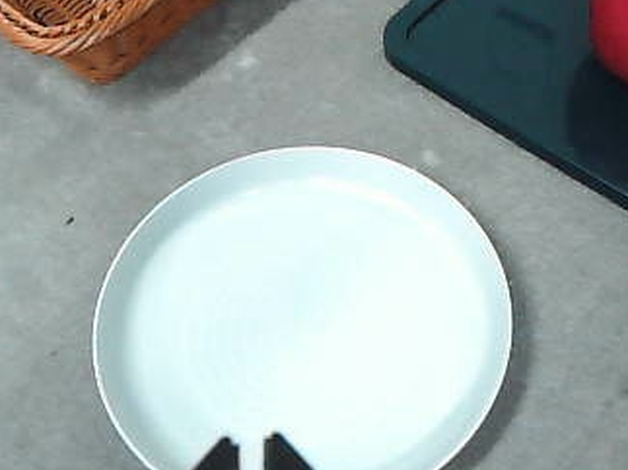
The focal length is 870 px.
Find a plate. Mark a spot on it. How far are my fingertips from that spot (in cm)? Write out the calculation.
Where the fingertips would meet: at (253, 464), depth ≈ 12.3 cm
Plate: at (312, 296), depth ≈ 40.9 cm
Forward = object depth − fingertip depth = 40.9 − 12.3 = 28.6 cm
Right of the fingertips ≈ 3.0 cm
Down from the fingertips ≈ -1.0 cm
Total distance = √(forward² + right² + down²) = √(28.6² + 3.0² + (-1.0)²) = 28.8 cm
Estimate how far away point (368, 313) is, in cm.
39.9
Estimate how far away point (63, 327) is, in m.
0.427
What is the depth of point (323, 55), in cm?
49.3
